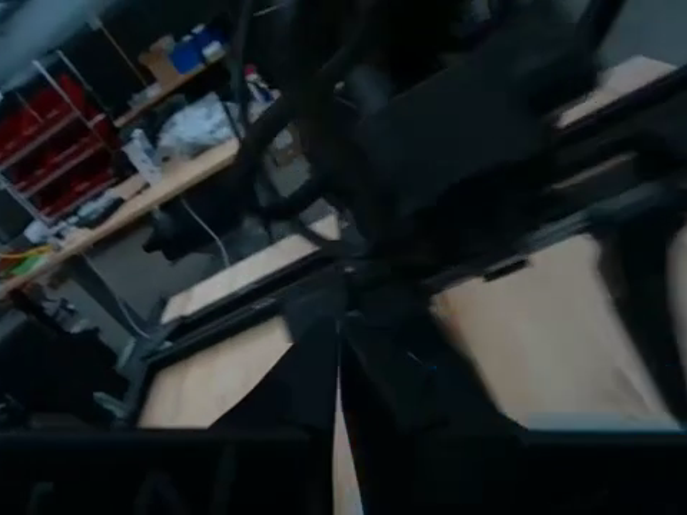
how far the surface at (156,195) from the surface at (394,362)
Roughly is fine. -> 190 centimetres.
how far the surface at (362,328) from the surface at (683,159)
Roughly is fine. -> 13 centimetres.
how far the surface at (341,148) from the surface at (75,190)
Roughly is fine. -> 464 centimetres.
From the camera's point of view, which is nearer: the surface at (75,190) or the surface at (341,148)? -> The surface at (341,148).
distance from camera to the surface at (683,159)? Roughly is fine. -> 16 centimetres.
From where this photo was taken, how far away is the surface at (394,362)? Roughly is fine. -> 8 centimetres.
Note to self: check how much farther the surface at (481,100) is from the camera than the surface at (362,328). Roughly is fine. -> 4 centimetres.
